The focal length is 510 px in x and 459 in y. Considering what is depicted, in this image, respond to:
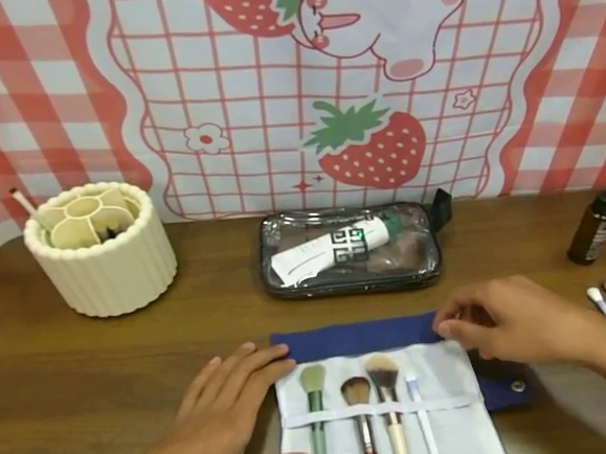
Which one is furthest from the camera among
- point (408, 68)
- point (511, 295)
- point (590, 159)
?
point (590, 159)

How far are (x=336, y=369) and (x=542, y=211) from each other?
378 mm

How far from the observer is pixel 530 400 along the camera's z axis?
44.7 centimetres

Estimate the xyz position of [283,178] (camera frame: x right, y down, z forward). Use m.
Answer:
(-0.023, -0.067, 0.626)

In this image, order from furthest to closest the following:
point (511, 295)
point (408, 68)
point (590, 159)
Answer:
point (590, 159)
point (408, 68)
point (511, 295)

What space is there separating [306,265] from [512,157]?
1.032ft

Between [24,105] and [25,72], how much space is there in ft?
0.147

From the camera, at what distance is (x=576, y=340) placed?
1.188 feet

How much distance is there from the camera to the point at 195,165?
23.83 inches

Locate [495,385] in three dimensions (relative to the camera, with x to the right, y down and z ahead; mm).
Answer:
(177, 162, 458)

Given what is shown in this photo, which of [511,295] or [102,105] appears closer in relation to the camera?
[511,295]

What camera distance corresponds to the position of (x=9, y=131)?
557 mm

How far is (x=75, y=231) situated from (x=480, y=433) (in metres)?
0.422

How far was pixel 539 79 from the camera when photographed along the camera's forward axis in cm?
55.3

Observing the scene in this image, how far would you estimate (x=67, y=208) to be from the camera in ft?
1.715

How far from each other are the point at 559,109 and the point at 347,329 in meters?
0.385

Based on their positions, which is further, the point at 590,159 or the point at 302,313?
the point at 590,159

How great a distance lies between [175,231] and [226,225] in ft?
0.222

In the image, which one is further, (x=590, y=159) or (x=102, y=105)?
(x=590, y=159)

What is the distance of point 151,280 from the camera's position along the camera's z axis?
0.557m

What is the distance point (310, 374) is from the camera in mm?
485

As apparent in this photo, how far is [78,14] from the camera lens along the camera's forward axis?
45.6cm

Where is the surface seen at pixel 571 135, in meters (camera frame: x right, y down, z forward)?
(0.339, -0.129, 0.614)
